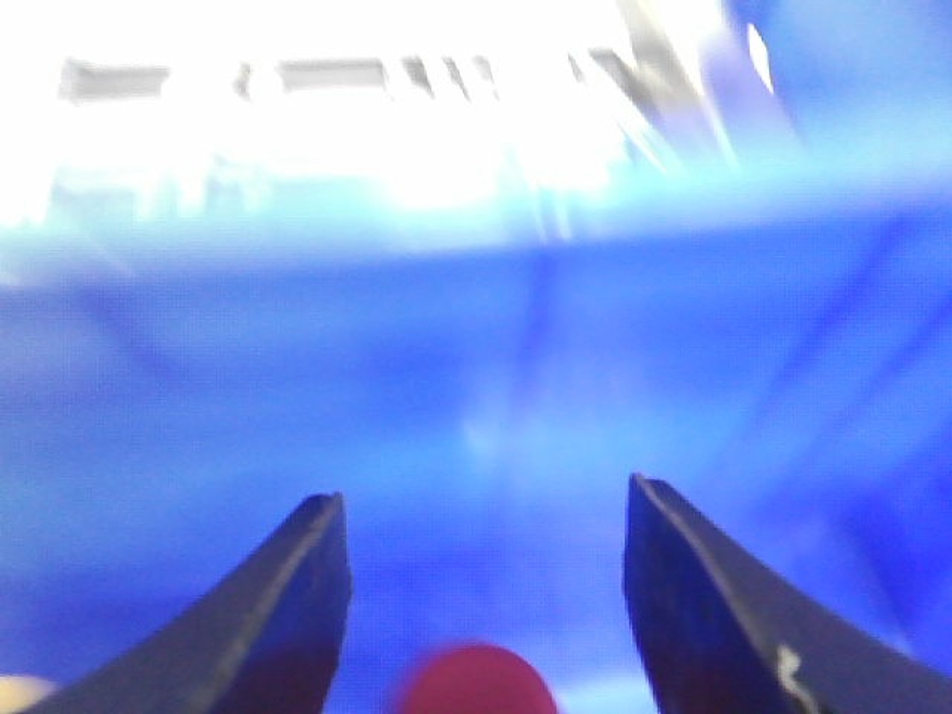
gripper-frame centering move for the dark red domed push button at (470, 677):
0.3 cm to the left and 5.7 cm down
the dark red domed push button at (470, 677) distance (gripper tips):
6.4 cm
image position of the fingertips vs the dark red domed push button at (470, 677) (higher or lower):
higher
